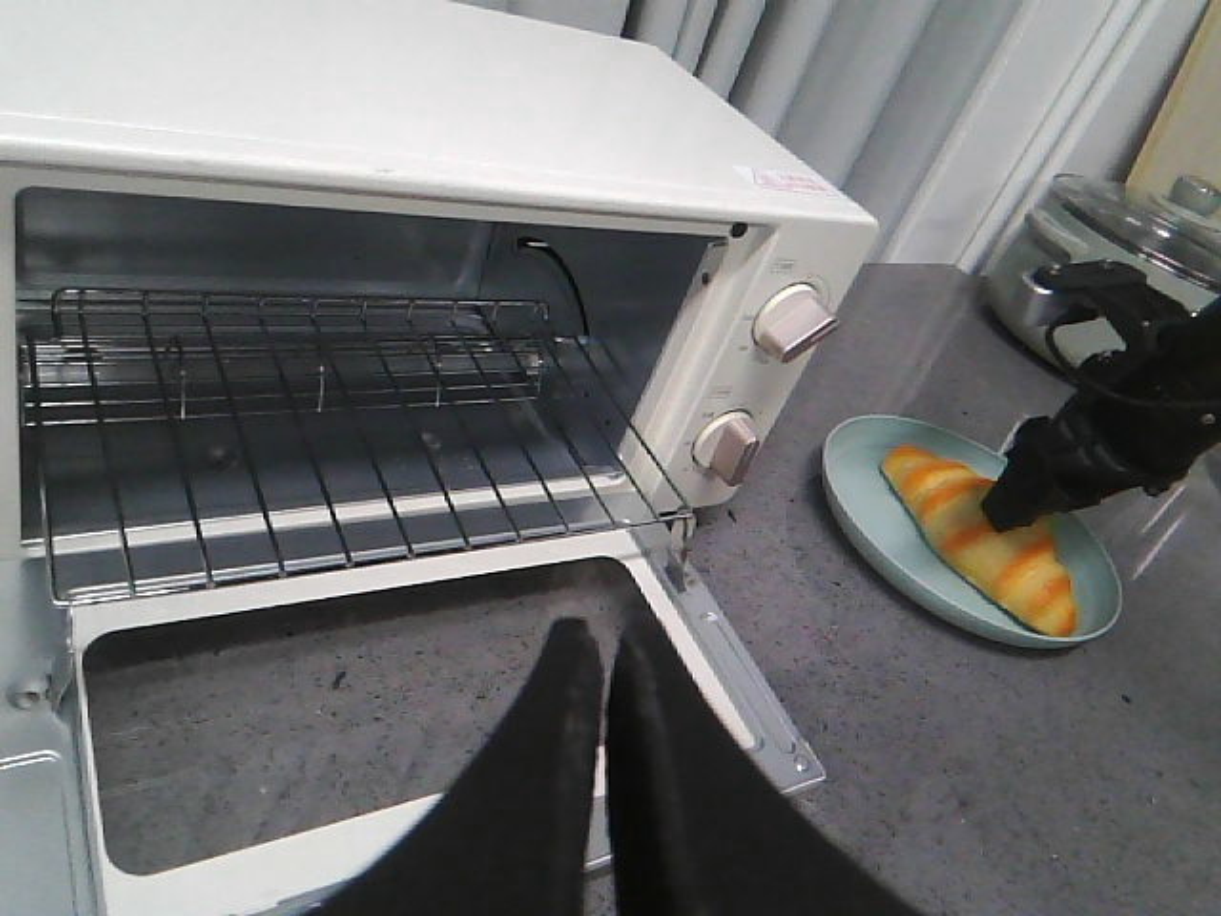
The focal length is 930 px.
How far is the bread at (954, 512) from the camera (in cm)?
54.6
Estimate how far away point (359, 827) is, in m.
0.297
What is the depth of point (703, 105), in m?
0.477
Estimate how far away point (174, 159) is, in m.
0.257
